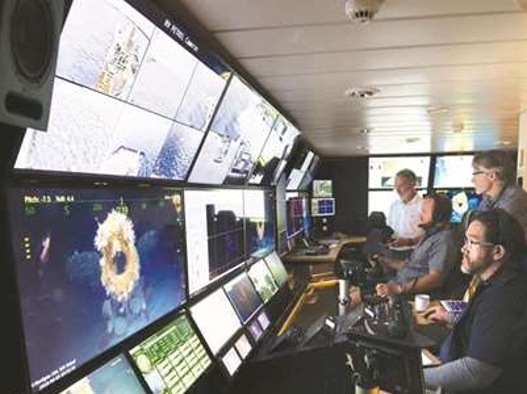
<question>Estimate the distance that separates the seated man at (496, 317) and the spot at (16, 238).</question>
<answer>around 1.73 m</answer>
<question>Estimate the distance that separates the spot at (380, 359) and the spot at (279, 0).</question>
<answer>around 1.25 m</answer>
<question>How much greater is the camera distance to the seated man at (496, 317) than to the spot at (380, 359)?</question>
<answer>around 0.63 m</answer>
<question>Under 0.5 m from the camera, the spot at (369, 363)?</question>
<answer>no</answer>
